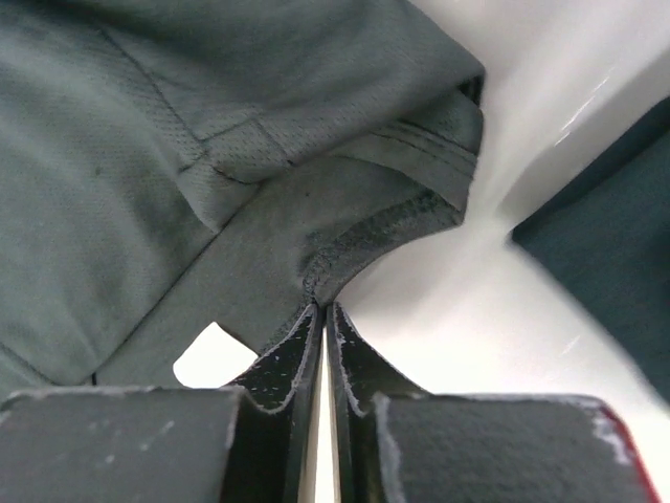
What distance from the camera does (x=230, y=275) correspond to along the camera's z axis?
0.485 feet

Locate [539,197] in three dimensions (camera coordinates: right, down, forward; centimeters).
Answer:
(6.5, -1.8, 12.9)

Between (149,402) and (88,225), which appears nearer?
(149,402)

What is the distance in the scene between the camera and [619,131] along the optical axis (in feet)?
0.389

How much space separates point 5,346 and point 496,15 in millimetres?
212

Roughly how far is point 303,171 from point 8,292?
125 mm

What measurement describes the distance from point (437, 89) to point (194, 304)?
11.2 centimetres

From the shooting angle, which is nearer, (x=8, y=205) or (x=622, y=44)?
(x=622, y=44)

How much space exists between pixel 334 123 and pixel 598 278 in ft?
0.281

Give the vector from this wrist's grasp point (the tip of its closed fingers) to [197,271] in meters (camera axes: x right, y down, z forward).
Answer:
(-0.047, -0.014, 0.001)

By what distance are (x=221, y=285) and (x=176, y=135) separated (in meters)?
0.055

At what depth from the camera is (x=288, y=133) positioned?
0.119 m

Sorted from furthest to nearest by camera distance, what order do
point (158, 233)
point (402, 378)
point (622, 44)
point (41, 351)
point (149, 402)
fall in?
point (41, 351) > point (158, 233) > point (622, 44) > point (402, 378) > point (149, 402)

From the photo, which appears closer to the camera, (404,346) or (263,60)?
(263,60)

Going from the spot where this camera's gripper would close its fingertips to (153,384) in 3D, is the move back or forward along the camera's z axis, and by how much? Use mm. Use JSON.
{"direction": "forward", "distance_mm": 23}

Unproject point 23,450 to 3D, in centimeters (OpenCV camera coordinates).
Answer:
(-2.3, 1.5, 3.1)

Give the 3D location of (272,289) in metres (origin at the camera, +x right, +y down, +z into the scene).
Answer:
(-0.022, 0.013, 0.148)

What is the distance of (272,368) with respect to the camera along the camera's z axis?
0.087 meters

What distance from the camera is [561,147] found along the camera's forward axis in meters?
0.121

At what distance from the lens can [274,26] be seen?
0.378 ft

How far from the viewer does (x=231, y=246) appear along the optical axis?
0.473 feet

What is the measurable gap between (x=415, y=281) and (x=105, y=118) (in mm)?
115

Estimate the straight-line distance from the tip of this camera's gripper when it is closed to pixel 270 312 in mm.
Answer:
21

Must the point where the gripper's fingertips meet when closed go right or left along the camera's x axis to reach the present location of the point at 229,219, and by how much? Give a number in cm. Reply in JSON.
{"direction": "left", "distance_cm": 3.2}

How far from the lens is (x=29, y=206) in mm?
144

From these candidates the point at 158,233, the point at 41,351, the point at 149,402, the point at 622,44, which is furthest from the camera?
the point at 41,351

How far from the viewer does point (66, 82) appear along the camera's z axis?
0.124 m
